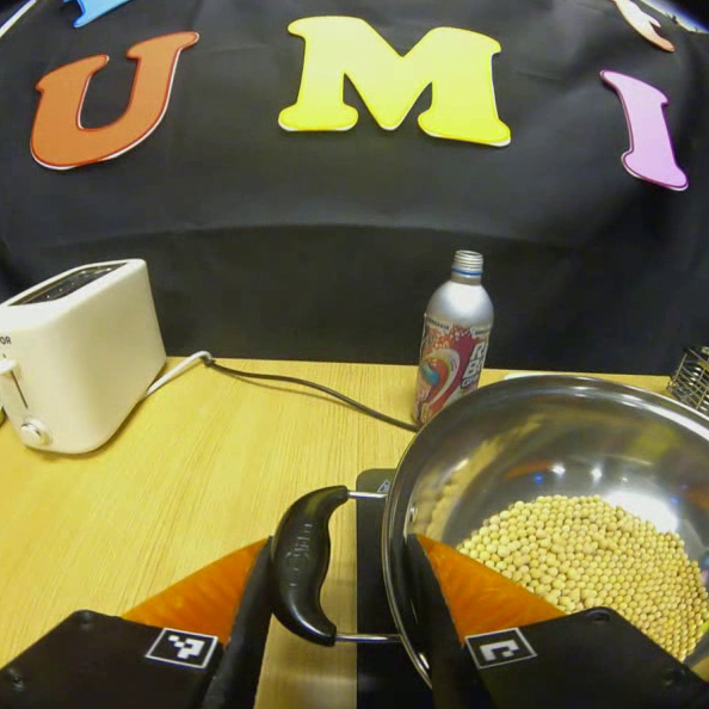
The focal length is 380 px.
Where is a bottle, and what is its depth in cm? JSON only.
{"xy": [458, 314], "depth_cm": 29.8}
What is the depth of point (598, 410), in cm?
21.4
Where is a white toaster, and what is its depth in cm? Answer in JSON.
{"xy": [72, 347], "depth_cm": 26.0}
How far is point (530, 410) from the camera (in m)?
0.213
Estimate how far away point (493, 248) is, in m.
0.529
